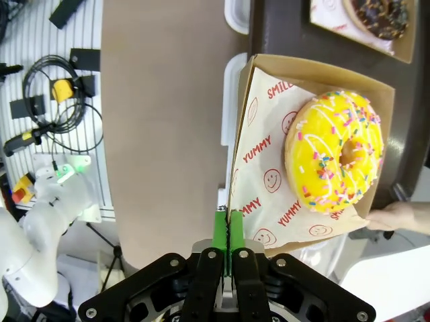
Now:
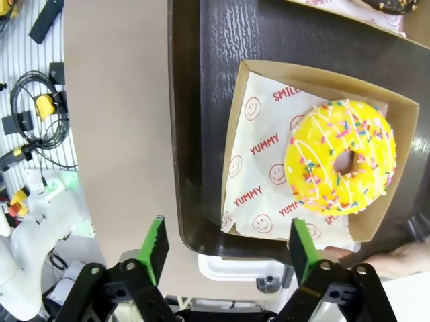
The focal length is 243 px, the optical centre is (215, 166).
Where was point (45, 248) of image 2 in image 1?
[59, 230]
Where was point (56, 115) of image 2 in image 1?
[72, 100]
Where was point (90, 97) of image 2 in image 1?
[126, 81]
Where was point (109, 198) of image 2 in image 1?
[134, 177]
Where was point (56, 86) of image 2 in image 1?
[76, 71]
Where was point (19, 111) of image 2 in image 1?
[31, 94]
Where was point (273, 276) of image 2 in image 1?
hidden
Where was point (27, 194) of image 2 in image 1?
[32, 180]
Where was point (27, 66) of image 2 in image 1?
[44, 51]
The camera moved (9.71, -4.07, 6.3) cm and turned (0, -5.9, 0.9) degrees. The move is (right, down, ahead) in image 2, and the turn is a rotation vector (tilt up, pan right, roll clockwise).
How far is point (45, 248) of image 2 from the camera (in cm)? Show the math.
In image 1: (59, 230)
Lens distortion: too large to triangulate
Estimated depth ≈ 49.1 cm
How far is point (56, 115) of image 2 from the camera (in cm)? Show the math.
In image 1: (72, 100)
Lens distortion: too large to triangulate
Estimated depth ≈ 56.1 cm
